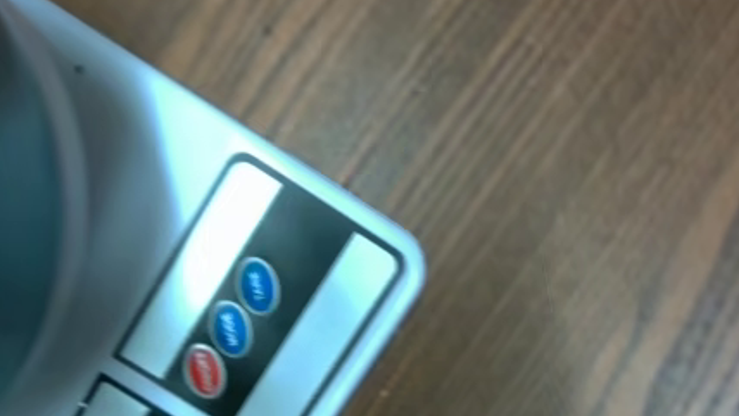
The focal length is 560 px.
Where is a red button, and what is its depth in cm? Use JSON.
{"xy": [204, 368], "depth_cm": 15.8}
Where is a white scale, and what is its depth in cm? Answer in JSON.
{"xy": [246, 277], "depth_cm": 15.4}
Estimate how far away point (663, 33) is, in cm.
15.6
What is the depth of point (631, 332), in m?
0.16
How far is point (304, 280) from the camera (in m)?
0.15
